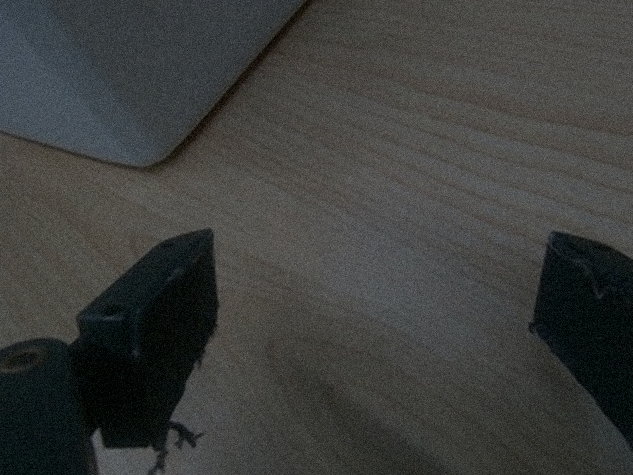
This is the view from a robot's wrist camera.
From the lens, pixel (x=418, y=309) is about 5 inches away.
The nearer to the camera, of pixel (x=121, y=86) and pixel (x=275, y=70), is pixel (x=121, y=86).
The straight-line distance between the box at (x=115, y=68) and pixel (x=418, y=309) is 5 inches.
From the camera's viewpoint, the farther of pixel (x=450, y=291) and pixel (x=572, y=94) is pixel (x=572, y=94).
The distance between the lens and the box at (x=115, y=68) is 6 inches.
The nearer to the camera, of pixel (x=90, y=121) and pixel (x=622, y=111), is pixel (x=622, y=111).
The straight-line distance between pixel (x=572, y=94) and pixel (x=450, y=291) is 3 inches.
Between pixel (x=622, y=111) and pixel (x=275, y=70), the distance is 6 inches.
